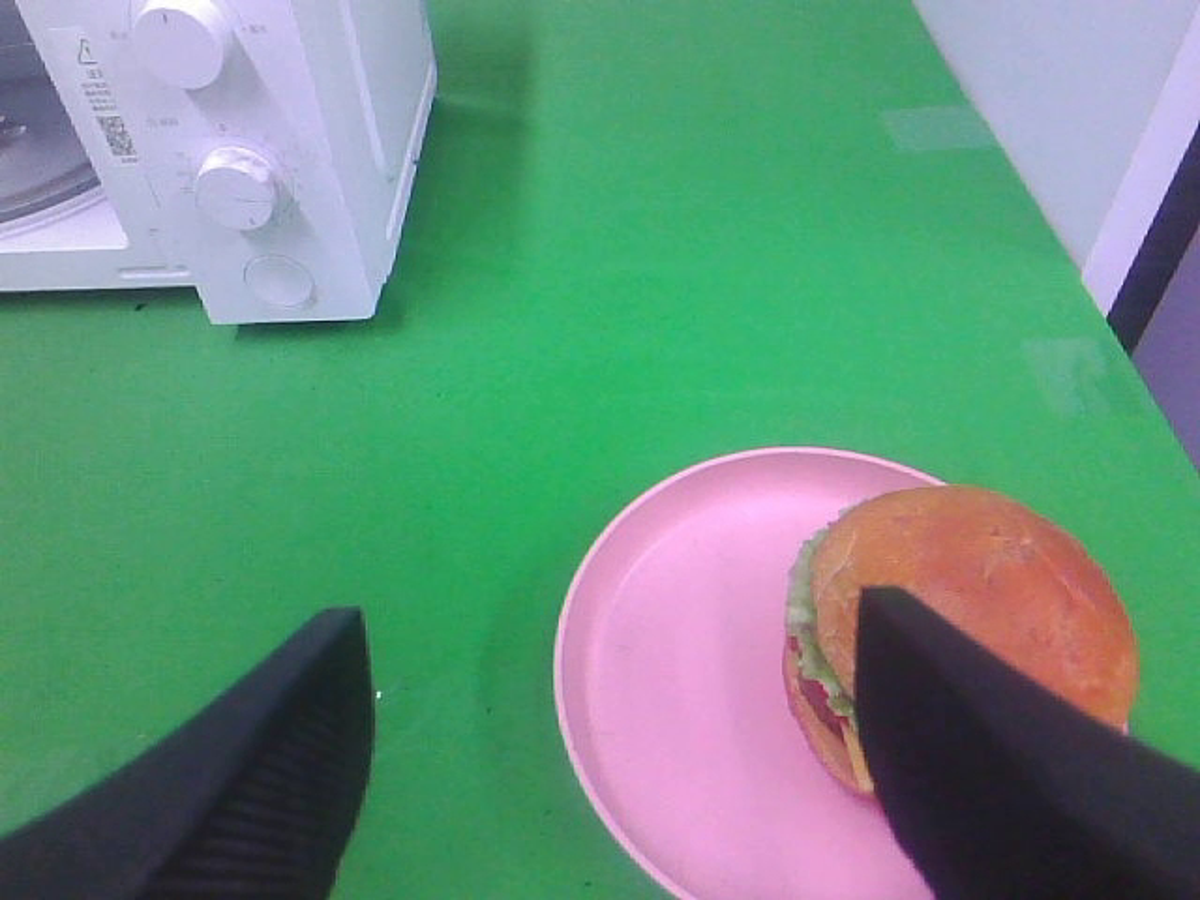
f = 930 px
[request] Camera-frame coordinates of the burger (x forward, y right, z down), in metres?
[reply] 0.297, 0.124, 0.048
[request] Tell me the x, y and z of the button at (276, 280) as seen from the camera, in metres, with x forward, y right, z down.
[reply] 0.503, -0.174, -0.072
[request] Give me the signed offset of the white dial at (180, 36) from the camera along each of the axes x forward, y right, z down, in metres.
[reply] 0.391, -0.174, -0.156
